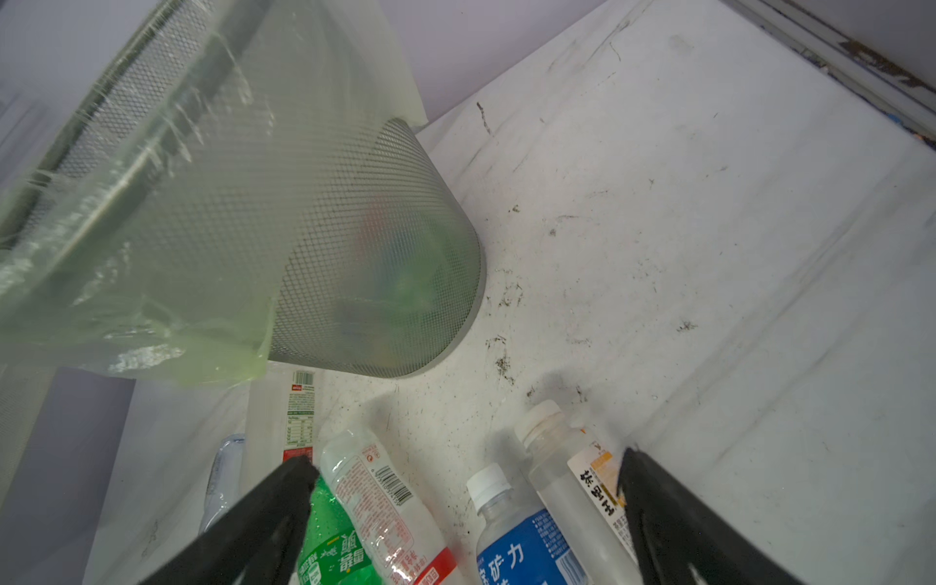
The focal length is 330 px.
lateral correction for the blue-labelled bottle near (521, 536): right
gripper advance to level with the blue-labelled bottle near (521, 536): 6.1 centimetres
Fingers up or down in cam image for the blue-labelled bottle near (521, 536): down
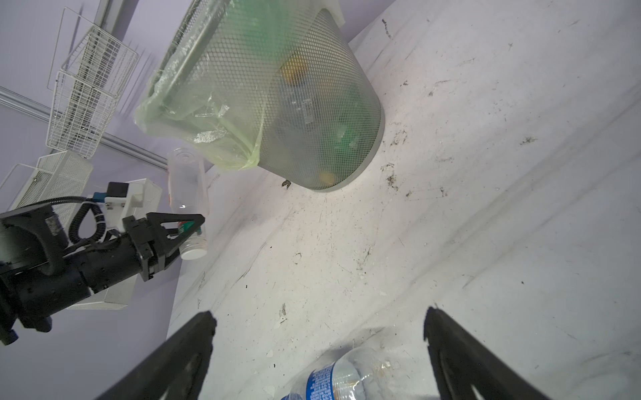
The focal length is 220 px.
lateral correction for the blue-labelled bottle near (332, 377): right
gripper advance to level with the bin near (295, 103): 21.5 centimetres
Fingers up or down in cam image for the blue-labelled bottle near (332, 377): down
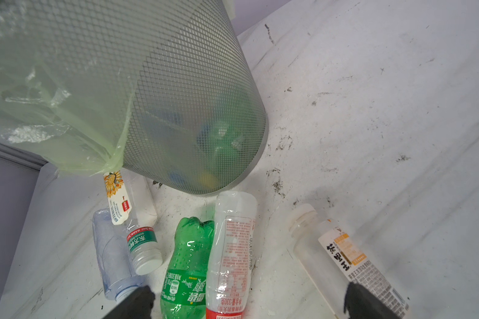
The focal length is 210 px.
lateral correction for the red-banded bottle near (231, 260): left
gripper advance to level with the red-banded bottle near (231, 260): 11.4 centimetres
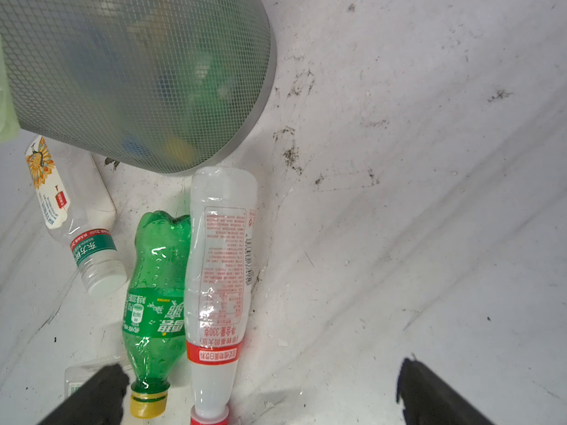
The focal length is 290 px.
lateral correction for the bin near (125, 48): left
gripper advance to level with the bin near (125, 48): 13.5 centimetres
